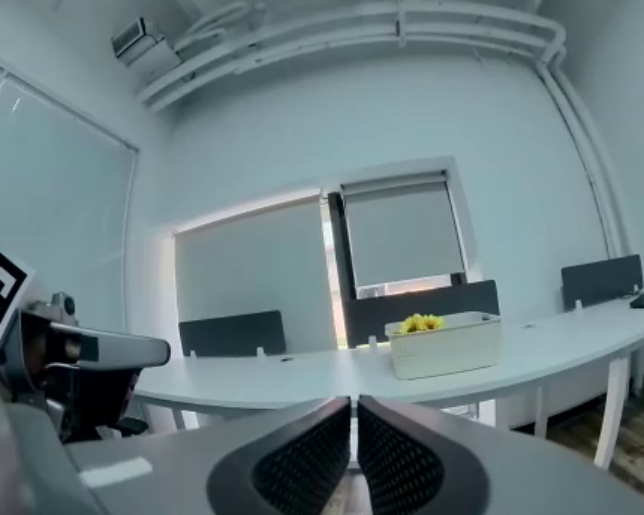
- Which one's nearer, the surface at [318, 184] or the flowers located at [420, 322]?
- the flowers located at [420, 322]
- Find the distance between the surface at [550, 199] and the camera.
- 99.3 cm
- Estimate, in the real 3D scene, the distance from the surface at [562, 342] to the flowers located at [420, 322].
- 54.0 cm
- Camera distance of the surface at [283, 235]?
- 150.0 cm
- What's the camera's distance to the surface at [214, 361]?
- 119.4 cm
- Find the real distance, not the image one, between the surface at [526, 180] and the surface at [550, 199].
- 20.6 cm
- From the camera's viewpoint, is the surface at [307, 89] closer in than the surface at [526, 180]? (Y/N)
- N
